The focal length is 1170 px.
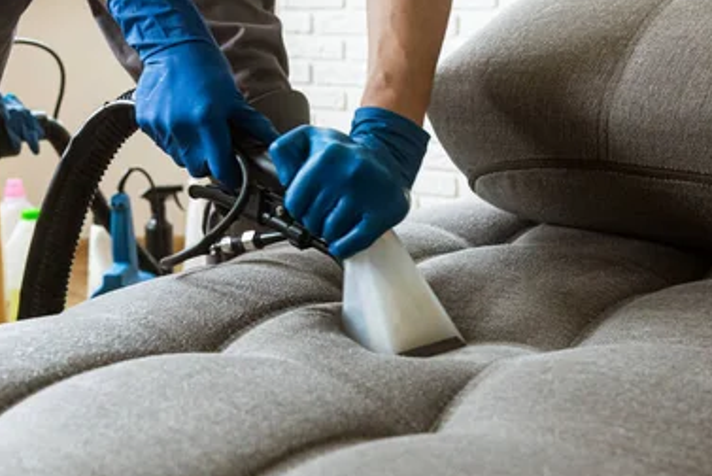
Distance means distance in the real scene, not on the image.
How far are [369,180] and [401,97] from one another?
0.23 metres

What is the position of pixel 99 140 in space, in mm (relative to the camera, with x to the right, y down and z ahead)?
(-281, -106, 1272)

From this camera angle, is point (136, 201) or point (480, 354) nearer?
point (480, 354)

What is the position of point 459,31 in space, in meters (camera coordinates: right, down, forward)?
(0.25, -0.50, 2.82)

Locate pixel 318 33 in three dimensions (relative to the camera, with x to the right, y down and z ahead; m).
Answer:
(-0.10, -0.54, 3.06)

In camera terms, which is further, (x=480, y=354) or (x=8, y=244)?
(x=8, y=244)

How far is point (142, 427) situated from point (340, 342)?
21 cm

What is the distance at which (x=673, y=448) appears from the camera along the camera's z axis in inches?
22.5

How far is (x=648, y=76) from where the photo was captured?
36.8 inches

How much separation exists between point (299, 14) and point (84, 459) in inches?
104

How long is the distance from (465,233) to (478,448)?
0.55m

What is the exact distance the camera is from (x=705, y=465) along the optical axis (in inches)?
22.1

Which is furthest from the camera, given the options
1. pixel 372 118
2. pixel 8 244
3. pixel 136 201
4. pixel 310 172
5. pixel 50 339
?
pixel 136 201

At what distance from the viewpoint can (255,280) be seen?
2.92 ft

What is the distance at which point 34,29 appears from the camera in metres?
3.11

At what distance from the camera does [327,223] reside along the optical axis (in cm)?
87

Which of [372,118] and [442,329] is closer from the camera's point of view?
[442,329]

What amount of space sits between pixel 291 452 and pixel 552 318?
12.4 inches

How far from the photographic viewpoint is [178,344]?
0.77 m

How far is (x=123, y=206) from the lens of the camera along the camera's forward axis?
2024 millimetres

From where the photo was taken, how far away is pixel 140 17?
1050mm

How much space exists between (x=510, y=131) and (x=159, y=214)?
50.6 inches

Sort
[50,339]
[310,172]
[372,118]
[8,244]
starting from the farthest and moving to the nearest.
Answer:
[8,244] > [372,118] > [310,172] > [50,339]
